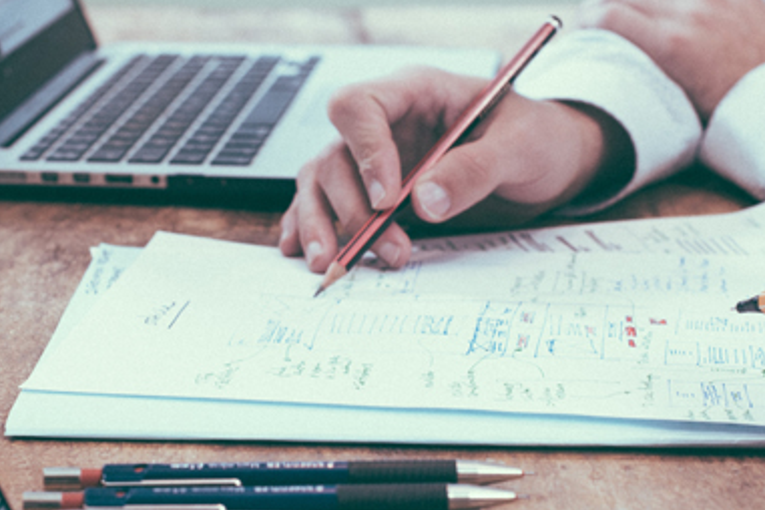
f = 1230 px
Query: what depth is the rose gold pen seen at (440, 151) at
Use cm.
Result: Somewhere near 43.9 centimeters.
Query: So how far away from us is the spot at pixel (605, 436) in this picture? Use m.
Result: Close to 0.357 meters.
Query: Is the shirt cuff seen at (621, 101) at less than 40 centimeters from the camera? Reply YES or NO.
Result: NO
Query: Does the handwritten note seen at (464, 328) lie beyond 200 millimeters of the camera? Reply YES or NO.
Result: YES
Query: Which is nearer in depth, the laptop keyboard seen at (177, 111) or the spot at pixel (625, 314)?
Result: It's the spot at pixel (625, 314).
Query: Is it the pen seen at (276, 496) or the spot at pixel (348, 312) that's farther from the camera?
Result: My answer is the spot at pixel (348, 312).
